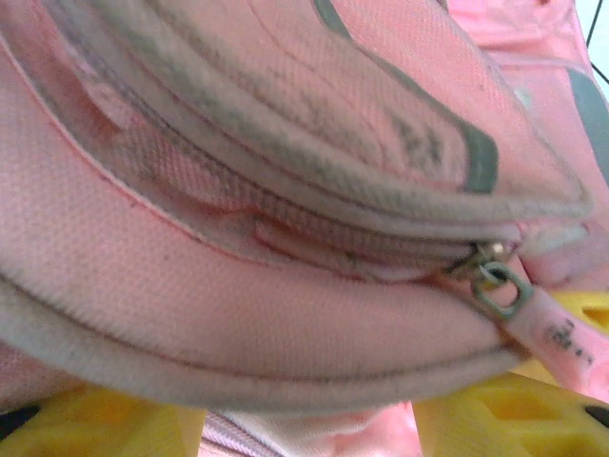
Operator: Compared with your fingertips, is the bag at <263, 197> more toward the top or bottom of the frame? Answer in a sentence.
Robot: The bag at <263, 197> is nearer the top of the frame than the fingertips.
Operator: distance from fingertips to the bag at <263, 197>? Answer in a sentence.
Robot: Measured at the fingertips, my distance to the bag at <263, 197> is 0.05 meters.
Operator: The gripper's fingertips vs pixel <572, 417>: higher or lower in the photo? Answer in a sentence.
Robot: In the photo, the gripper's fingertips appear higher than pixel <572, 417>.
